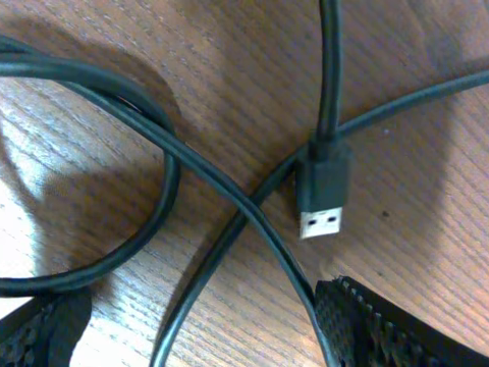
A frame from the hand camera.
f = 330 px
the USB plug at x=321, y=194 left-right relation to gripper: Right
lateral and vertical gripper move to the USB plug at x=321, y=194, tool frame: 35 millimetres right and 29 millimetres up
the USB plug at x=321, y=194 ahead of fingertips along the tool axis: 11 millimetres
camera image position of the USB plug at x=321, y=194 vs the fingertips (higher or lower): Higher
